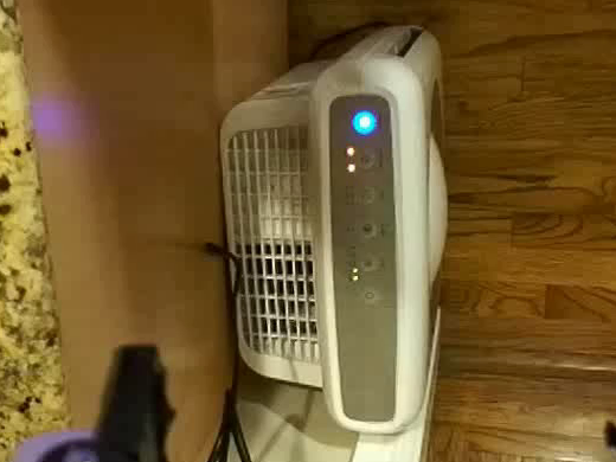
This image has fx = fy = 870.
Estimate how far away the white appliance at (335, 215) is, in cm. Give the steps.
Physical span ≈ 40.8 cm
Endpoints: (329, 61), (344, 426)
Span in the image = √((344 − 329)² + (426 − 61)²) = 365 px
Distance = focal length × physical span ÷ span in the image = 870 × 40.8 ÷ 365 = 97.2 cm
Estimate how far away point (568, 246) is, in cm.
135.3
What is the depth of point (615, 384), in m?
1.417
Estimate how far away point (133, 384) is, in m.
0.141
